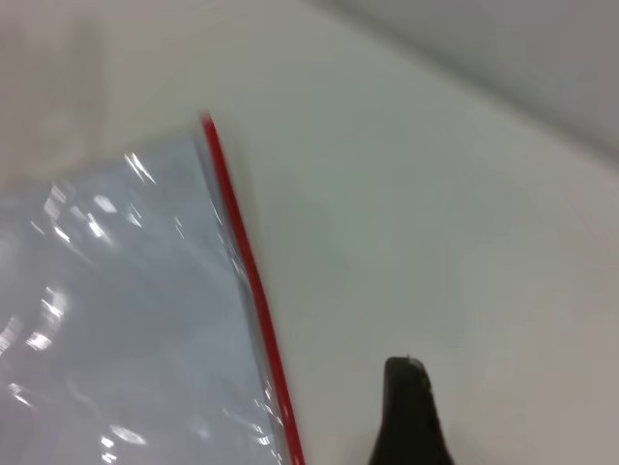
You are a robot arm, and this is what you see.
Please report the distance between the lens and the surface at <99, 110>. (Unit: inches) 20.2 in
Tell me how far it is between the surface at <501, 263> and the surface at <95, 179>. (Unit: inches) 13.4 in
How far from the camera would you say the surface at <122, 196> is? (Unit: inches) 19.3 in
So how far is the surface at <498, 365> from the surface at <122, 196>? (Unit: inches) 12.9 in
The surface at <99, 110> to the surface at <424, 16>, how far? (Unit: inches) 11.6 in
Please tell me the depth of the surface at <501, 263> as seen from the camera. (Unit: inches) 18.5 in
